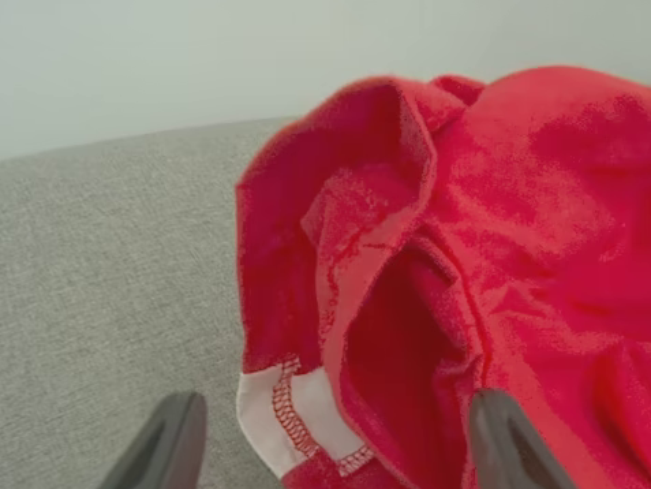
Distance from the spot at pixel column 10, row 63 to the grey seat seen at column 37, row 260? 19 cm
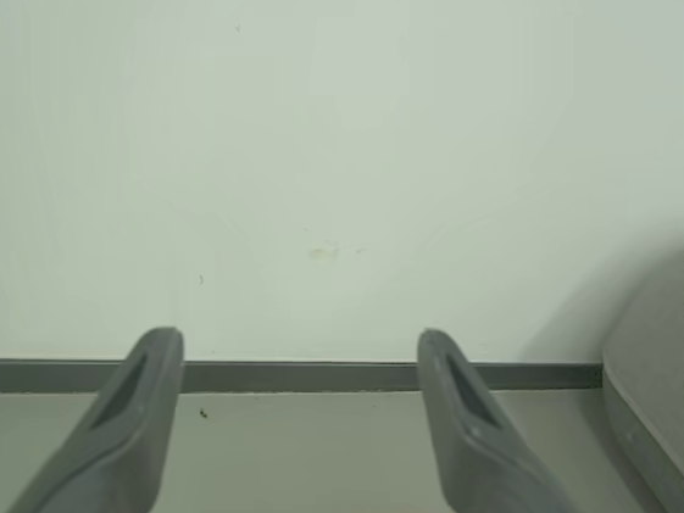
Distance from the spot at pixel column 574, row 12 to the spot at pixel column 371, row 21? 18 cm
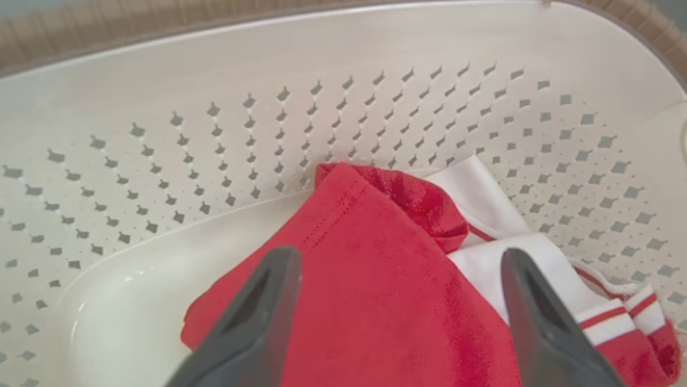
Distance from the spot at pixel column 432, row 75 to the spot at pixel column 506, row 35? 3 cm
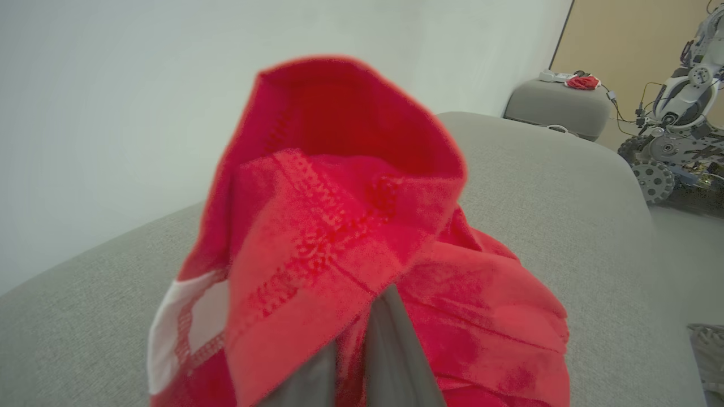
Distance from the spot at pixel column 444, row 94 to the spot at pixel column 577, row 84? 127 cm
